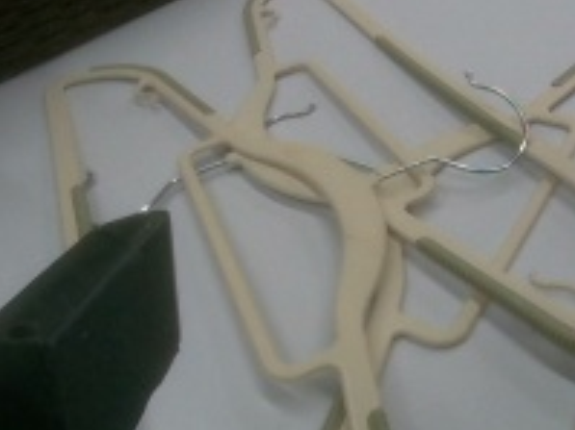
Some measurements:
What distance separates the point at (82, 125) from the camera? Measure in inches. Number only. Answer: 14.5
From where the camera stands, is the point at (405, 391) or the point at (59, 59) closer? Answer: point at (405, 391)
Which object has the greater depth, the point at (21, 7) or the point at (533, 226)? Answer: point at (21, 7)
